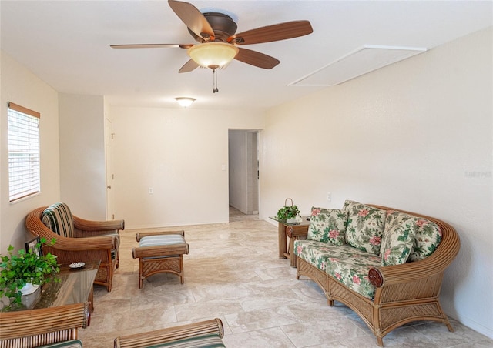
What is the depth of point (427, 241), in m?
2.684
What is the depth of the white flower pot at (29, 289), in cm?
232.0
